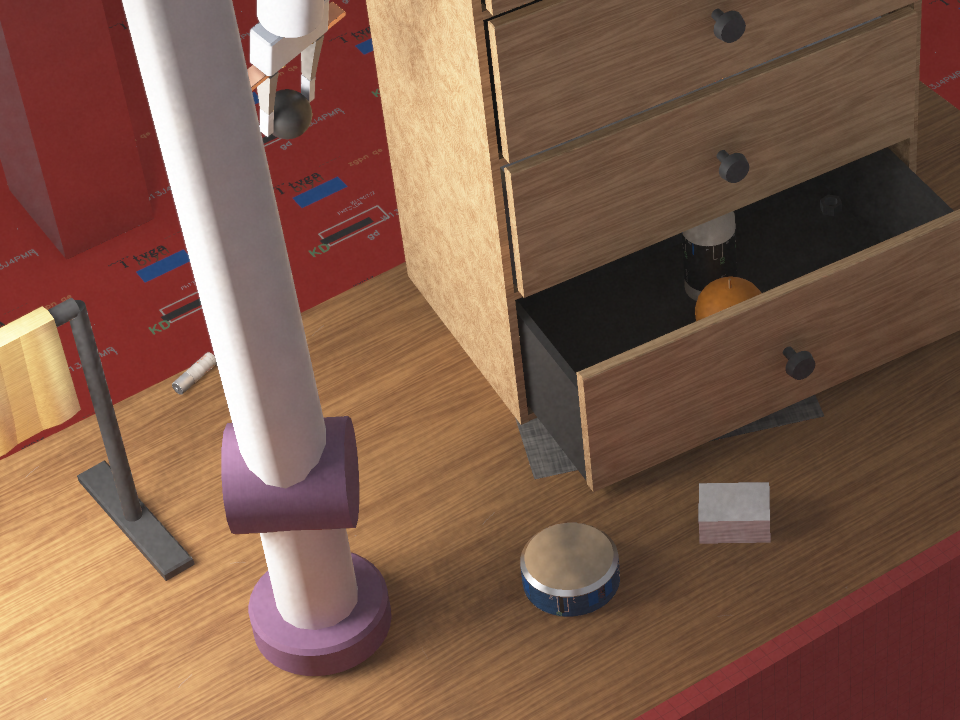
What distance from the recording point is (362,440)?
2.37 m

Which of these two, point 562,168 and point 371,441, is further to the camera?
point 371,441

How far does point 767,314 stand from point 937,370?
0.22 m

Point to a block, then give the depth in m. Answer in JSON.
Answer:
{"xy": [734, 512], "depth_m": 2.228}

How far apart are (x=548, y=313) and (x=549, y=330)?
0.02m

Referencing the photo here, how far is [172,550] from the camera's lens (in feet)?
7.48

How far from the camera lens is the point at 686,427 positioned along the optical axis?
7.516 feet

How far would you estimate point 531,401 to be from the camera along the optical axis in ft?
7.74

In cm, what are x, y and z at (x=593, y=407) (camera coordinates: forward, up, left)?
(221.6, -4.1, -9.8)

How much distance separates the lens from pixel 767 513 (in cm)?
222.4

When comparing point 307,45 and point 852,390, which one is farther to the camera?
point 852,390

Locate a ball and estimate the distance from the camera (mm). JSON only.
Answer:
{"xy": [291, 114], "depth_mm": 2163}

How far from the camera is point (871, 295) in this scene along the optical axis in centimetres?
229.9

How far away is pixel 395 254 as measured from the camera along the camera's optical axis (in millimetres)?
3770

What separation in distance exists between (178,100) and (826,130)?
0.77 metres

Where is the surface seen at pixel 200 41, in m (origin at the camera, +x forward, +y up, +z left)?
(1.689, 0.211, 0.185)

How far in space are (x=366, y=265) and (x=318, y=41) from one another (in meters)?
1.65

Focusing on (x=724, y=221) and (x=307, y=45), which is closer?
(x=307, y=45)

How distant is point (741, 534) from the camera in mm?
2232
